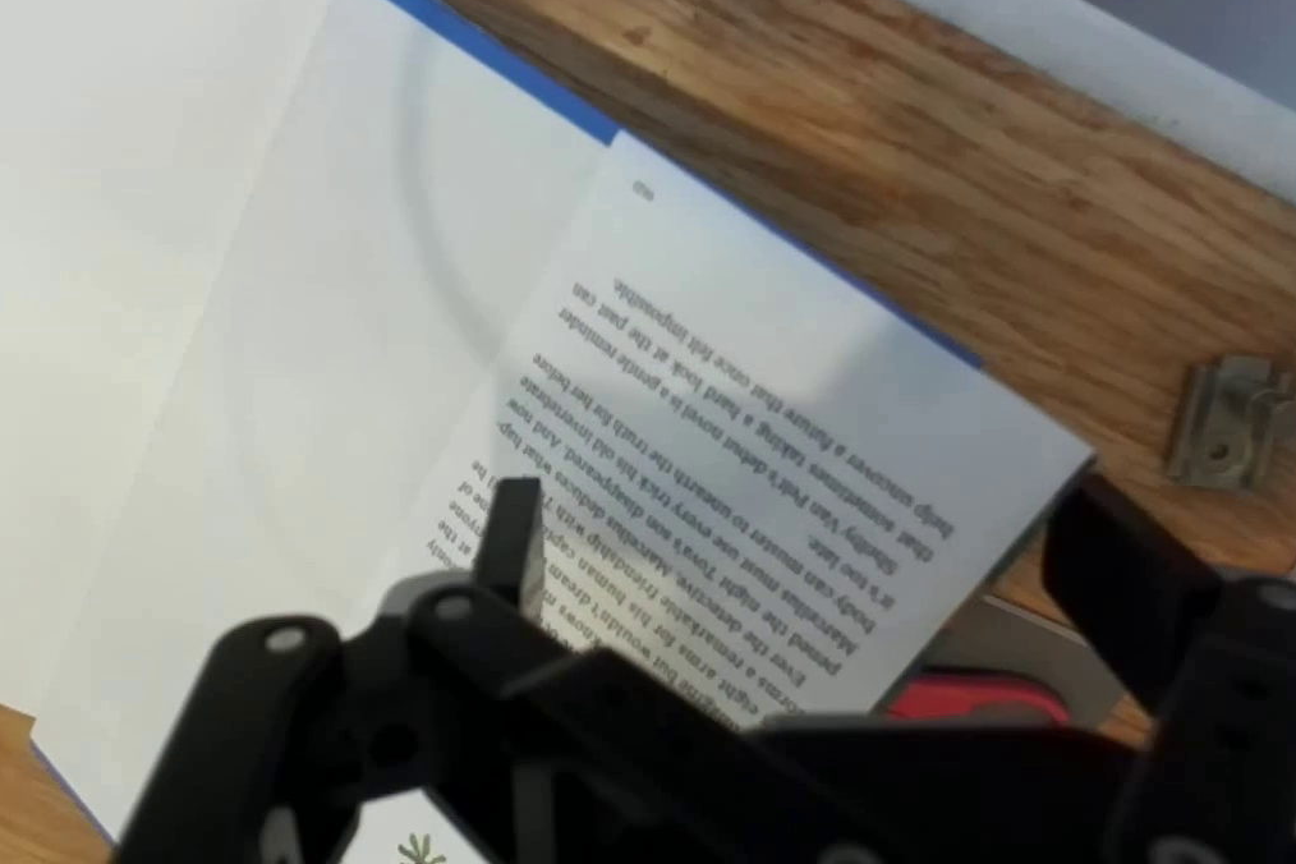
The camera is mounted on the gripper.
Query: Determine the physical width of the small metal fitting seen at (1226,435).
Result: I'd put it at 2.8 cm.
